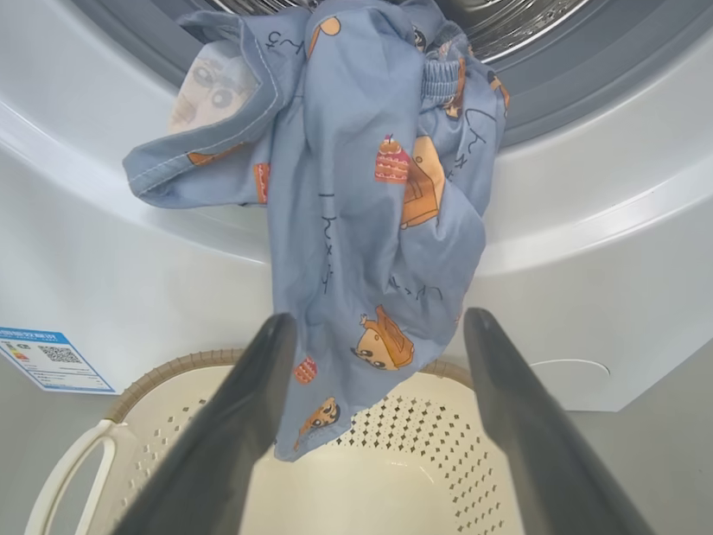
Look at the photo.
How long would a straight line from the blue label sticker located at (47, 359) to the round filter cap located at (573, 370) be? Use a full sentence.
The real-world distance between the blue label sticker located at (47, 359) and the round filter cap located at (573, 370) is approximately 17.0 in.

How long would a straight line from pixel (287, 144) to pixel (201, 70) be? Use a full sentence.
The real-world distance between pixel (287, 144) and pixel (201, 70) is approximately 2.0 in.

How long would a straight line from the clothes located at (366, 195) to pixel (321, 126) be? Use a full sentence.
The real-world distance between the clothes located at (366, 195) and pixel (321, 126) is approximately 1.4 in.

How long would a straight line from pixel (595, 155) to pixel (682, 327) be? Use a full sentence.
The real-world distance between pixel (595, 155) and pixel (682, 327) is approximately 7.1 in.

